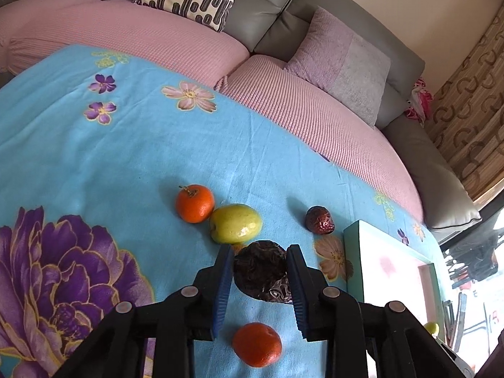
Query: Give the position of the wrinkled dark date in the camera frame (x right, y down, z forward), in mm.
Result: [2, 46, 113]
